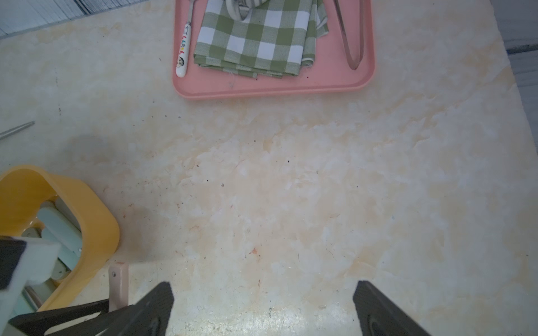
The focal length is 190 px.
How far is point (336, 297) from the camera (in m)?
0.258
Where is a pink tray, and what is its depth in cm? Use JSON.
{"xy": [329, 76], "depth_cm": 28.6}
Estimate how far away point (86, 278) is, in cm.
25.6
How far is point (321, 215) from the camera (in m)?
0.271
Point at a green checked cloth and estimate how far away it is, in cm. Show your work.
Pixel: (268, 43)
Edge pixels: (197, 38), (315, 38)
Size in the image = 315 - 197 = 118 px
Physical size ~ 18.3 cm
Depth = focal length * physical size / size in the image = 190 * 18.3 / 118 = 29.5 cm
